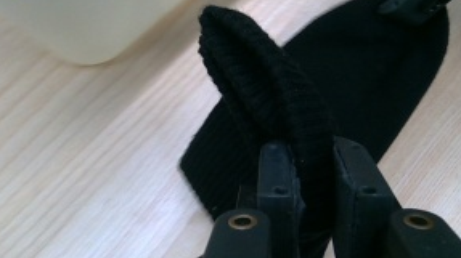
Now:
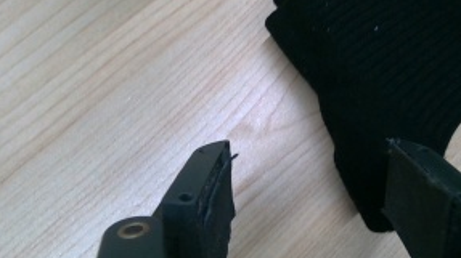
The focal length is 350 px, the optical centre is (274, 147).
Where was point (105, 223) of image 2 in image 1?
out of view
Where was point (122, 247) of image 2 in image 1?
on the gripper
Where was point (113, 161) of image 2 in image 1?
[98, 254]
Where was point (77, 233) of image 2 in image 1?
out of view
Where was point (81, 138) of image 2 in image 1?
[70, 239]
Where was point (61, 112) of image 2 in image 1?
[51, 220]
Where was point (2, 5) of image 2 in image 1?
out of view
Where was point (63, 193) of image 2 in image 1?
out of view
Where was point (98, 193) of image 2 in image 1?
out of view
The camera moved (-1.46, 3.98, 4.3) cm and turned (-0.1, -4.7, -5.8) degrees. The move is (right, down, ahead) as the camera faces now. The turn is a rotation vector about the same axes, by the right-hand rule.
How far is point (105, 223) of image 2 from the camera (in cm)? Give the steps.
Match in image 1: out of view, so can't triangulate
Depth ≈ 13.4 cm
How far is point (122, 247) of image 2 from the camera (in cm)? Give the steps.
Match in image 1: it moves with the camera, so can't triangulate
Depth ≈ 6.6 cm
